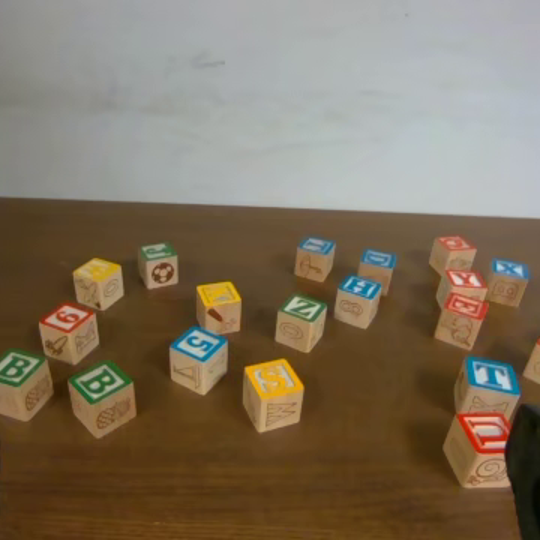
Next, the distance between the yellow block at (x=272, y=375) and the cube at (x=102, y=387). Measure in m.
0.106 metres

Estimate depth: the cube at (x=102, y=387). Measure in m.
0.298 metres

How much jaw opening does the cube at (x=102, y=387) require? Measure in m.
0.042 metres

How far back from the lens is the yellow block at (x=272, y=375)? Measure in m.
0.312 metres

